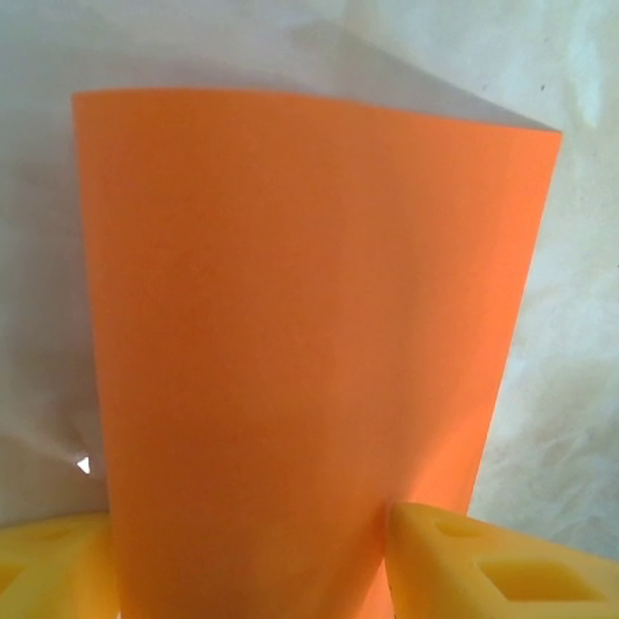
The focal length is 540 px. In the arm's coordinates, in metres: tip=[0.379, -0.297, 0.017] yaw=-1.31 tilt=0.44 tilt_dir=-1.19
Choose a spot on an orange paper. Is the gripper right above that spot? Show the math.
Orange paper: at (297, 342)
Spot straight below the gripper: (251, 526)
Error right in the picture ≈ 0.007 m
Error up in the picture ≈ 0.034 m
Picture right, in the arm's axes = (cos(yaw), sin(yaw)) = (cos(-1.31), sin(-1.31)) = (0.258, -0.966)
Picture up, in the arm's axes = (-sin(yaw), cos(yaw)) = (0.966, 0.258)
Move = error right × picture right + error up × picture up = 0.007 × (0.258, -0.966) + 0.034 × (0.966, 0.258) = (0.035, 0.002) m
Goal = tip + move = (0.379, -0.297) + (0.035, 0.002) = (0.414, -0.295) m
Length of the move = √(0.035² + 0.002²) = 0.035 m
Lined up (within 0.02 m)? 0.035 ≥ 0.02, so no
